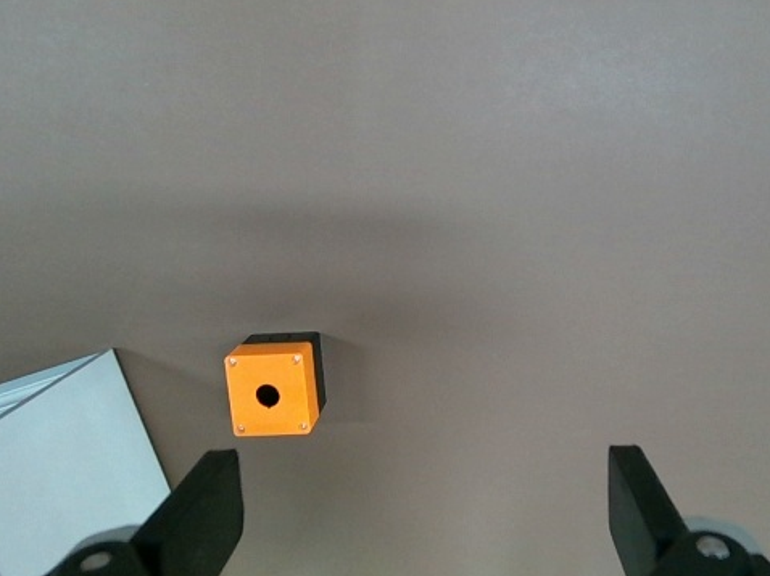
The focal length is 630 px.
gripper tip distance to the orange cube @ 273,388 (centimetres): 45.0
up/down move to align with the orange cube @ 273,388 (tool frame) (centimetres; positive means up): -13.4
